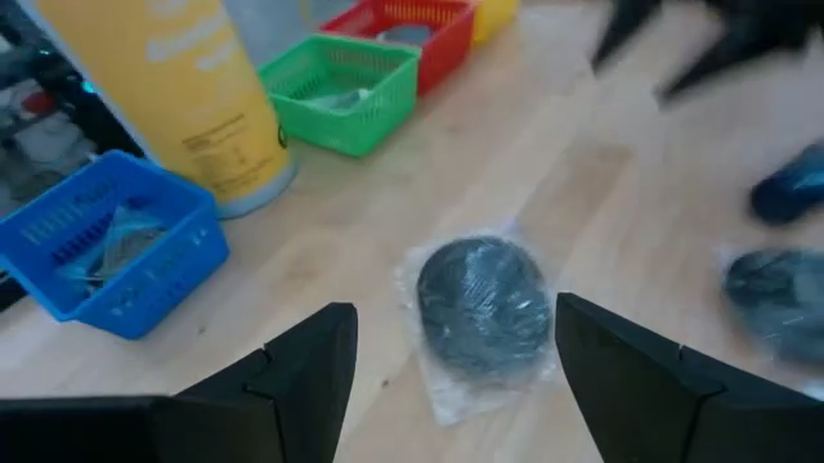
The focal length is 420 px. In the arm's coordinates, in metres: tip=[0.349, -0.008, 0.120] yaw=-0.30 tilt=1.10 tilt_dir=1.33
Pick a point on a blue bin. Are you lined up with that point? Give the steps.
Blue bin: pixel (56, 229)
Going straight down, the gripper lands at: (464, 456)
Gap right in the image ≈ -0.321 m
Gap up in the image ≈ 0.173 m
Image right, in the arm's axes = (cos(yaw), sin(yaw)) = (cos(-0.30), sin(-0.30)) = (0.955, -0.296)
Image up, in the arm's axes = (-sin(yaw), cos(yaw)) = (0.296, 0.955)
Move = gap right × image right + gap up × image up = -0.321 × (0.955, -0.296) + 0.173 × (0.296, 0.955) = (-0.255, 0.260) m
New position = tip + move = (0.349, -0.008) + (-0.255, 0.260) = (0.094, 0.252) m
Distance to move = √((-0.255)² + 0.260²) = 0.364 m
Lined up (within 0.02 m)? 0.364 ≥ 0.02, so no
